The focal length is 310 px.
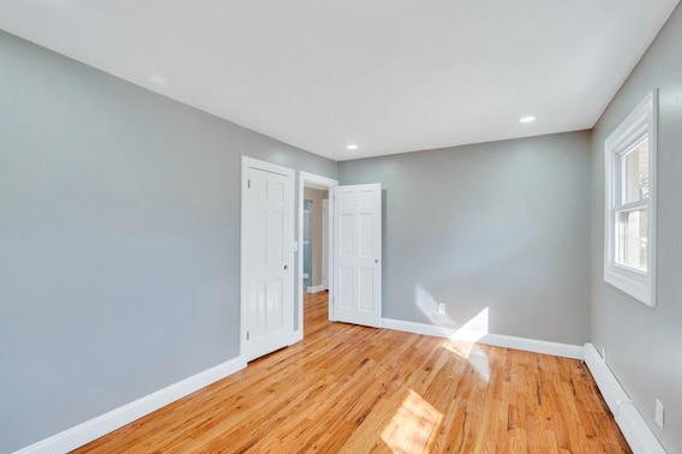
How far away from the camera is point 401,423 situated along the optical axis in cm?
215

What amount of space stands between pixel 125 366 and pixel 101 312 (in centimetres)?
44

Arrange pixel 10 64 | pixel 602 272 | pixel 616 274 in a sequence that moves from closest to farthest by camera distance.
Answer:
pixel 10 64
pixel 616 274
pixel 602 272

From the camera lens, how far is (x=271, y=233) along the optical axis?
3.57m

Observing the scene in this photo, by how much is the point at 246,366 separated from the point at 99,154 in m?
2.24

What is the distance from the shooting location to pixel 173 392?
2531mm

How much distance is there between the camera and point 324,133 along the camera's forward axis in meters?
3.47

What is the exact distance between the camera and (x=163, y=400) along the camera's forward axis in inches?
96.9

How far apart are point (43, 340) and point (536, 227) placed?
426 cm

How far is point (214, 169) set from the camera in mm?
2950

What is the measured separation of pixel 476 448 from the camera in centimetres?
187

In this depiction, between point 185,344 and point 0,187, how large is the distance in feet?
5.18

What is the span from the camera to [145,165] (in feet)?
7.98

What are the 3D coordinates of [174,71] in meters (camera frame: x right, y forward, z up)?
(-1.12, 2.20, 1.06)

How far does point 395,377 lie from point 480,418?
2.75 ft

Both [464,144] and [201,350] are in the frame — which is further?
[464,144]

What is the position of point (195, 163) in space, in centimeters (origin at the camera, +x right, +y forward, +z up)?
(-126, 279, 55)

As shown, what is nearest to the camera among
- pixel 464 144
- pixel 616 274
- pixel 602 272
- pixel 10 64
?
pixel 10 64

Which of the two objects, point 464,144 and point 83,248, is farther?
point 464,144

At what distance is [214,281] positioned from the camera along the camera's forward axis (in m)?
2.92

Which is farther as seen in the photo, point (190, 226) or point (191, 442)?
point (190, 226)

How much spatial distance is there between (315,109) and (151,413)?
2.74 metres

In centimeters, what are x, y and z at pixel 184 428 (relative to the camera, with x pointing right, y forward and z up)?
(-108, 218, -140)
